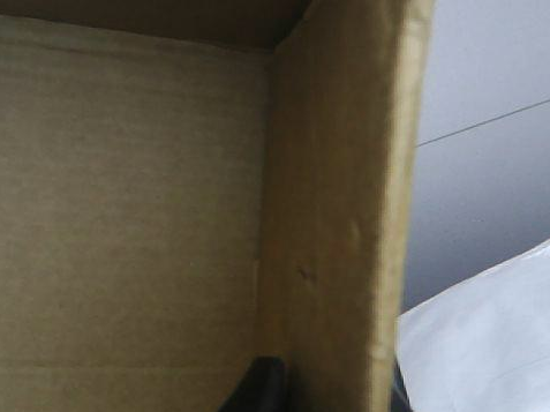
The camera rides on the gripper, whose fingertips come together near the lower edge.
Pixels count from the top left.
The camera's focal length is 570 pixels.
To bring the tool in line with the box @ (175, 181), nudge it left.
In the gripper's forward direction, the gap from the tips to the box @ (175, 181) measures 5.5 centimetres.
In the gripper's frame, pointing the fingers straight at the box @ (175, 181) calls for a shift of 3.9 centimetres to the left and 3.4 centimetres up.
